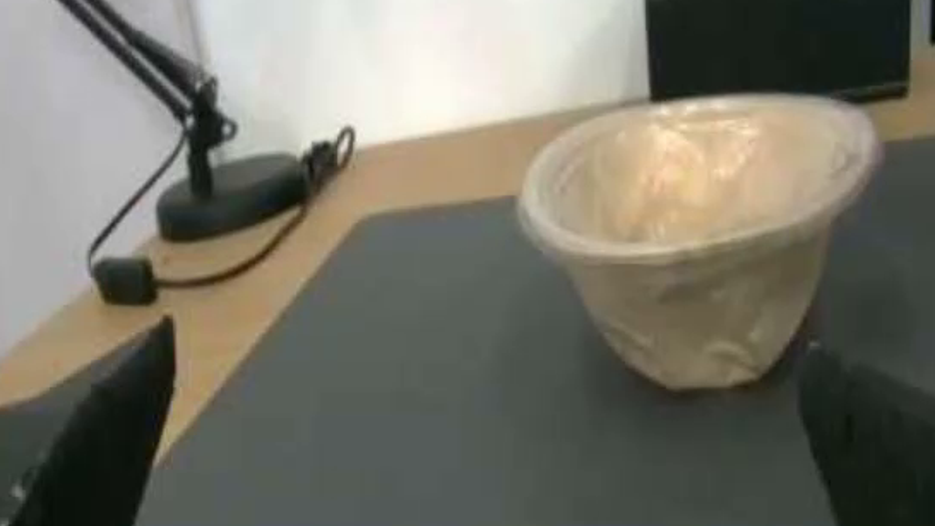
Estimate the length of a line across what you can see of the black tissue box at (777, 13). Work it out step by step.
Physical span ≈ 19.7 cm
Edges: (646, 13), (910, 13)
Span in pixels = 910 - 646 = 264 px
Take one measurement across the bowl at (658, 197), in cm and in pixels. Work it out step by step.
Physical span ≈ 13.5 cm
Edges: (548, 144), (818, 275)
Span in pixels = sqrt((818 - 548)^2 + (275 - 144)^2) = 300 px
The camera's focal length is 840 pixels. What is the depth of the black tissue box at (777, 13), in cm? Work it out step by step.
Depth = focal length * physical span / span in pixels = 840 * 19.7 / 264 = 62.7 cm
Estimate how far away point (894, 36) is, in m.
0.640
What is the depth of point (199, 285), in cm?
63.3
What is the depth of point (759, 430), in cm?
33.5
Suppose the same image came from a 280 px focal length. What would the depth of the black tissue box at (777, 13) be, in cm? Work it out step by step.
Depth = focal length * physical span / span in pixels = 280 * 19.7 / 264 = 20.9 cm
